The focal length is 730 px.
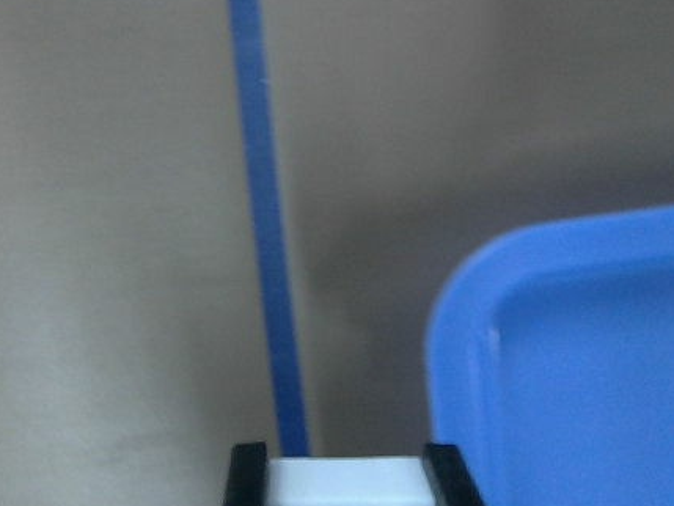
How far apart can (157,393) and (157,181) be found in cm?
7.5

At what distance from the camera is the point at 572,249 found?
0.229 m

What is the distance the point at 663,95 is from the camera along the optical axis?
9.22 inches

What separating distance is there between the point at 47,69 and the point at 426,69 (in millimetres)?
124

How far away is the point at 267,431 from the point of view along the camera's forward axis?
0.256 metres

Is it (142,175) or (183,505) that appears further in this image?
(183,505)

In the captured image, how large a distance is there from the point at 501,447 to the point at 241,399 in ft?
0.297

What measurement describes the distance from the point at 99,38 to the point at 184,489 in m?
0.159

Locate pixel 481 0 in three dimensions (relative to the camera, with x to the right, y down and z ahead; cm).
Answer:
(4.6, -8.0, 23.0)

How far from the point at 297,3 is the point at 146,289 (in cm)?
10.8

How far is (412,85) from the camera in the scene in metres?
0.234

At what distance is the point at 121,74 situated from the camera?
23.4 cm

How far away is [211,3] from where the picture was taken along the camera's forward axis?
0.753 feet

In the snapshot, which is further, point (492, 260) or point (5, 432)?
point (5, 432)

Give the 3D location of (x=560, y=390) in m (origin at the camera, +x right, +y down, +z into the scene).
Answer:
(0.074, 0.046, 0.251)

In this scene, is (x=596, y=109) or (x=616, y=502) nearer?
(x=596, y=109)

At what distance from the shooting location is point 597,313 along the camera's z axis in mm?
245

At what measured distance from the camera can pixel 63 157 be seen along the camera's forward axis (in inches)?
9.40

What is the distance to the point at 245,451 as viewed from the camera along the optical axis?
0.153 meters

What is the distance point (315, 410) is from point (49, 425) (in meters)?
0.095

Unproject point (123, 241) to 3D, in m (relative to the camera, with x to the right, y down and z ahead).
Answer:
(-0.073, -0.004, 0.244)
